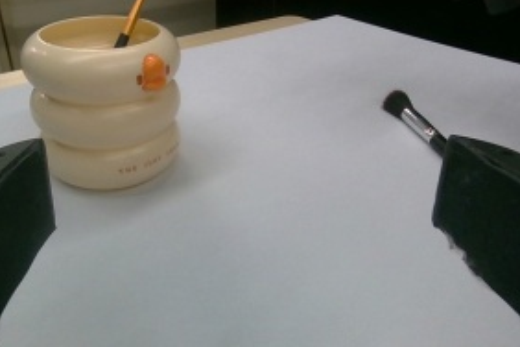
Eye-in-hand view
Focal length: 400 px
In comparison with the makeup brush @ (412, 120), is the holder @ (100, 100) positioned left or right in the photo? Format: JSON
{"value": "left"}

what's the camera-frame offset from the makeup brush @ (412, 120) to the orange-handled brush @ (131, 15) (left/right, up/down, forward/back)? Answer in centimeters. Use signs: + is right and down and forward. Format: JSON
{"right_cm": -24.0, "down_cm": -7.5, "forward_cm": -6.8}

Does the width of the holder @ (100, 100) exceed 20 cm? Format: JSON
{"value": false}

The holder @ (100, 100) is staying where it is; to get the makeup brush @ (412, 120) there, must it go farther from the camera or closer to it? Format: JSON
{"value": "closer"}

